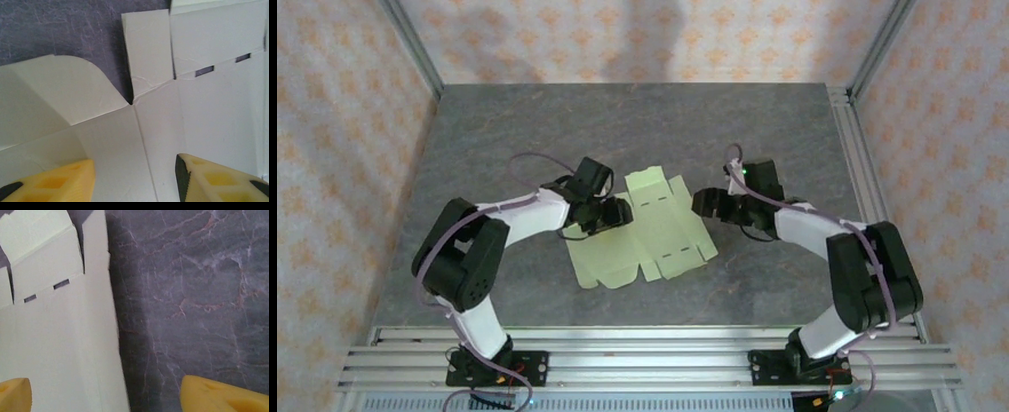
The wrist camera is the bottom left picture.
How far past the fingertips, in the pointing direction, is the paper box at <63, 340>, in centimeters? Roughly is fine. 8
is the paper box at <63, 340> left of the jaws Yes
